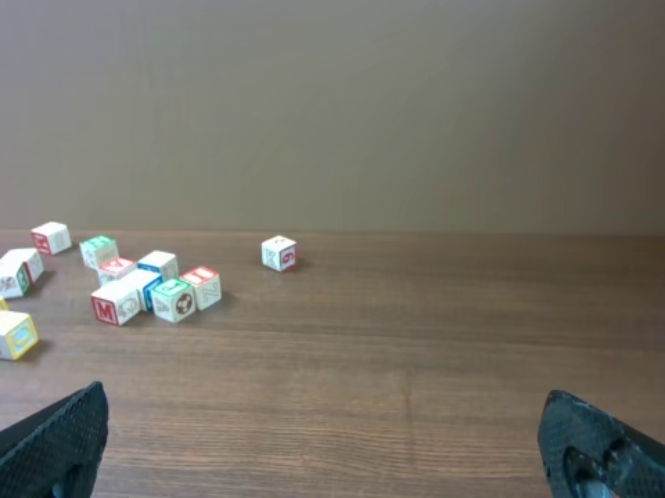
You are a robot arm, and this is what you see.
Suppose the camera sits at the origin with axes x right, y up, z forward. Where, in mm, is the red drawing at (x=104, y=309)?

(-210, -59, 428)

